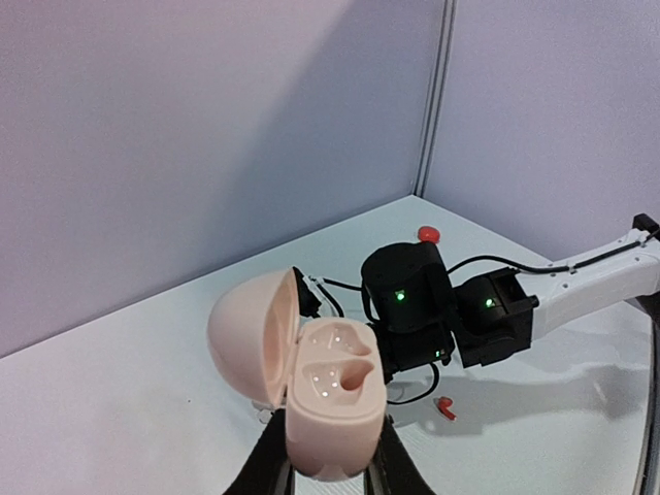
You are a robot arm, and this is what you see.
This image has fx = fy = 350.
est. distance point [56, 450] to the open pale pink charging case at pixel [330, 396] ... 16.1 inches
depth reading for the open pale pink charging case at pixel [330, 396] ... 2.6 inches
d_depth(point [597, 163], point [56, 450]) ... 13.5 inches
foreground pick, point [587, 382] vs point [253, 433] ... Point [253, 433]
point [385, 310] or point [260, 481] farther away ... Point [385, 310]
